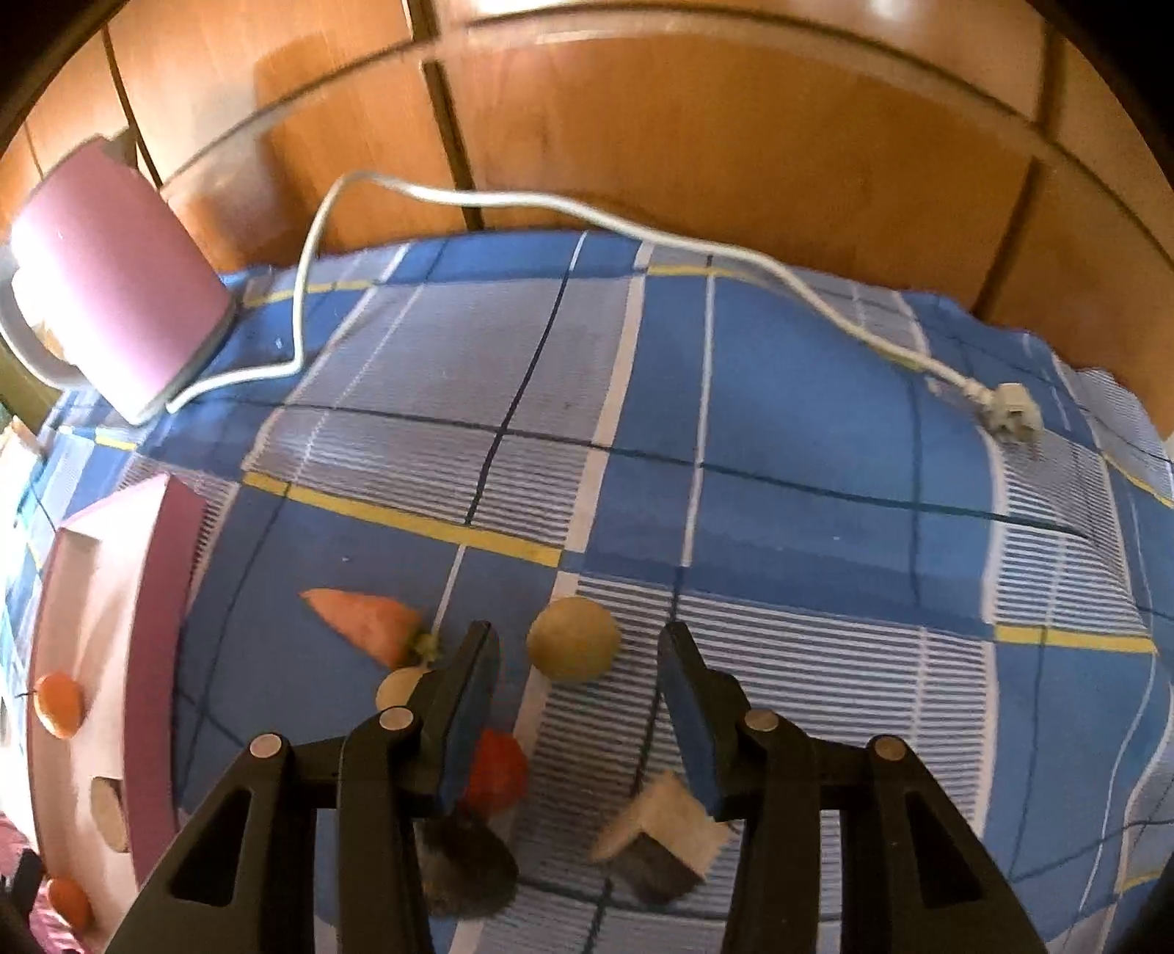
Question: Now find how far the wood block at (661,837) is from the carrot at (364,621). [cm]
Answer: 10.6

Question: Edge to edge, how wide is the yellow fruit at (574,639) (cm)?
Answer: 2.6

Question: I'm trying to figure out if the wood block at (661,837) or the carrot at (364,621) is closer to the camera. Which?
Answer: wood block

